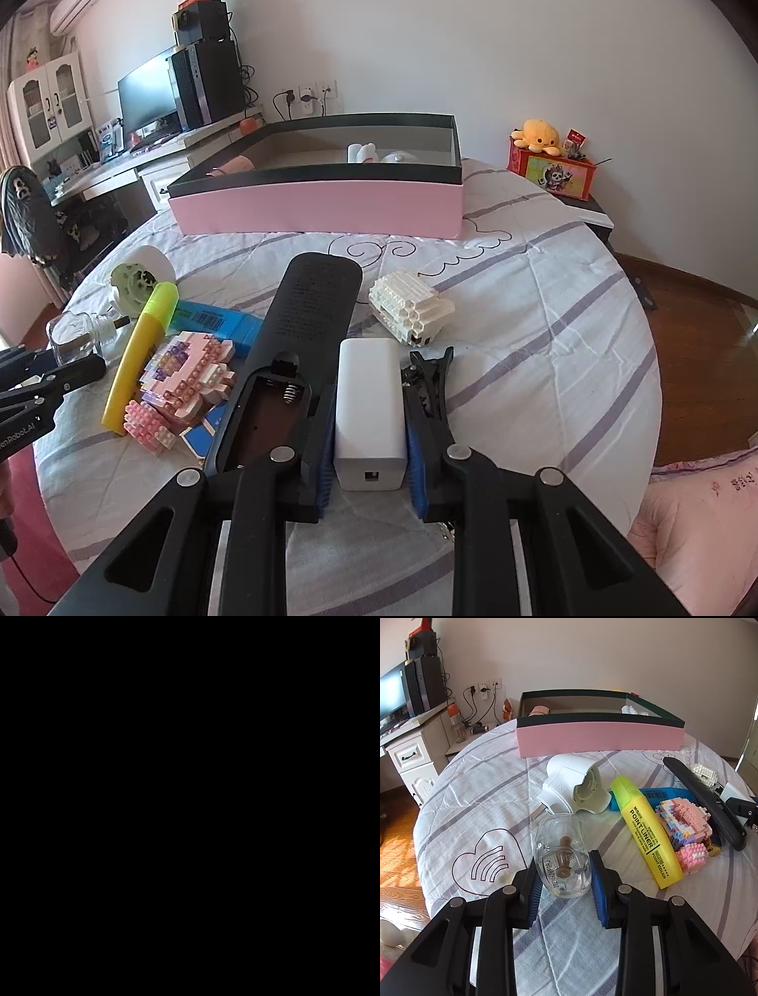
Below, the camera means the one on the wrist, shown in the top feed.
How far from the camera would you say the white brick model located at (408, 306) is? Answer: 0.152 m
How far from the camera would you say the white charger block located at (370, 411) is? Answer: 0.096 m
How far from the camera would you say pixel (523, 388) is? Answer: 0.137 m
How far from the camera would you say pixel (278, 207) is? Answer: 0.244 m
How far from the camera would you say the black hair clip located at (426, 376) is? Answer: 0.139 m
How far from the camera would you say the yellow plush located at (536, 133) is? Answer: 0.895 m
